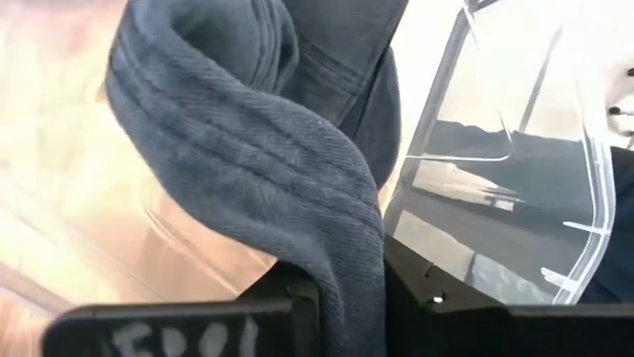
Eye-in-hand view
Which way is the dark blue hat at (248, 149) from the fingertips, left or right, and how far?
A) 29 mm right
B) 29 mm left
B
